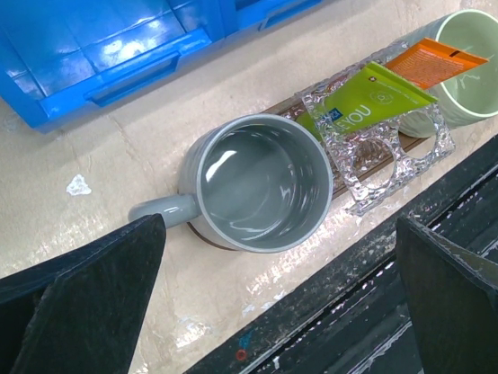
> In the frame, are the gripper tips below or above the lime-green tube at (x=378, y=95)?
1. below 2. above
1
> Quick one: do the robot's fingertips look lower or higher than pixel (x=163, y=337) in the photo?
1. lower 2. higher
2
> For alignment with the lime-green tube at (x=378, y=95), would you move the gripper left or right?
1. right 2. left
1
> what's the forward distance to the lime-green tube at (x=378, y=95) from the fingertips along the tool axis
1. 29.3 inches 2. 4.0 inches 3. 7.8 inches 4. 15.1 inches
2
